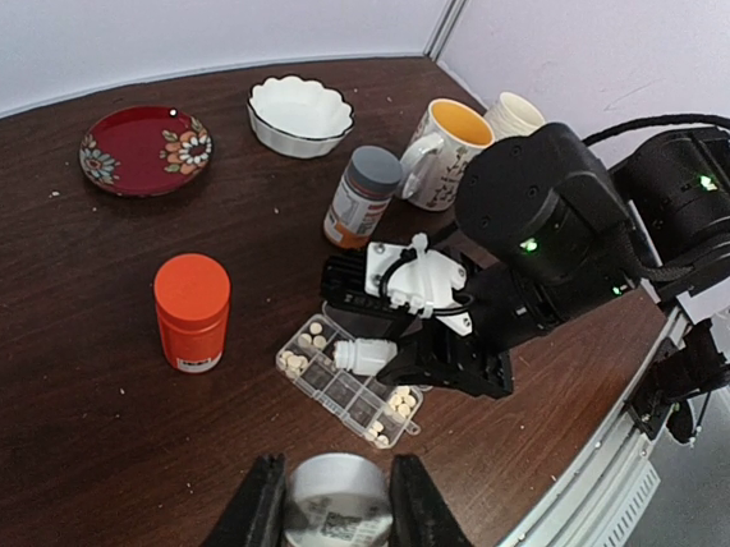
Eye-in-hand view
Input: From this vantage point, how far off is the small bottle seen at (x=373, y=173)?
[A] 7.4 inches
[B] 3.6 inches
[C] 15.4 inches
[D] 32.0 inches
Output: C
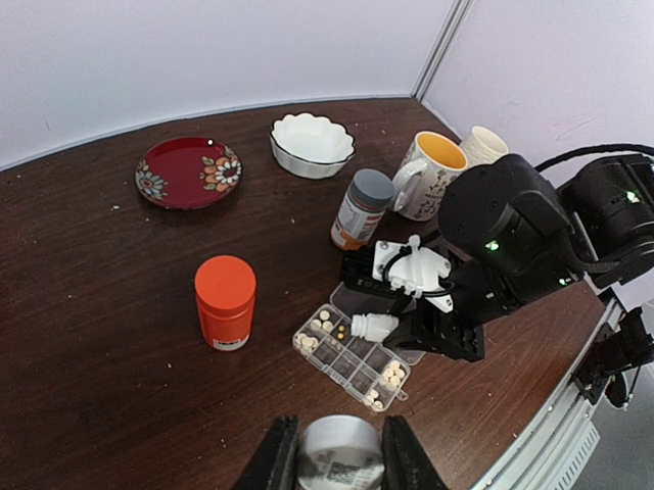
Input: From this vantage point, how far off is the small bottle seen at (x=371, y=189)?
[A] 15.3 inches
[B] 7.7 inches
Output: A
